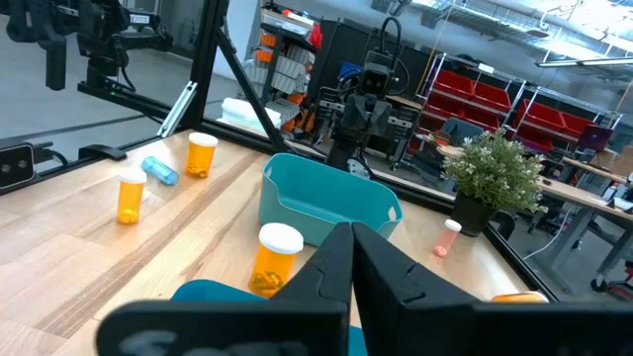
<question>What is the distance between the camera and point (543, 103)? Round it.</question>
<answer>Around 4.3 meters.</answer>
<question>Which is farther away in this picture, point (29, 100) or point (520, 102)?</question>
<answer>It would be point (520, 102).</answer>
<question>how far away is point (48, 109) from the camera in this shot
Round it.</question>
<answer>Roughly 2.7 meters from the viewpoint.</answer>
<question>What distance is point (594, 267) from the camera at? Round it.</question>
<answer>Approximately 3.2 meters.</answer>
<question>which is nearer, point (132, 214) or point (136, 22)</question>
<answer>Pretty sure it's point (132, 214).</answer>
